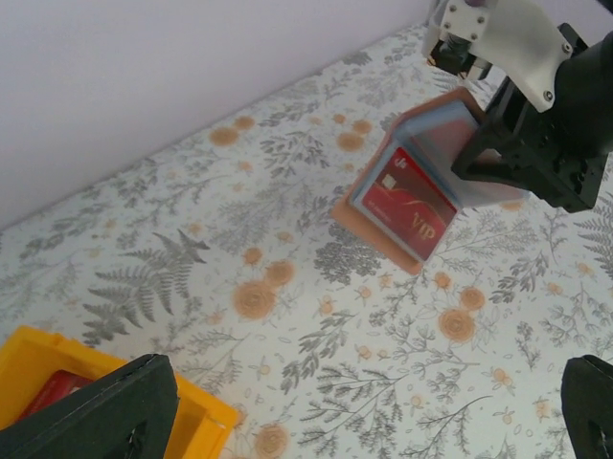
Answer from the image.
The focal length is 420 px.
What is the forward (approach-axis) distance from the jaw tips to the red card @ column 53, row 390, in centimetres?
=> about 17.4 cm
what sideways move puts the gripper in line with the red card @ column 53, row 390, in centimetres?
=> 25.8 cm left
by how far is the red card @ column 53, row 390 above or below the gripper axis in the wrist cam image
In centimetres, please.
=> 19.2 cm down
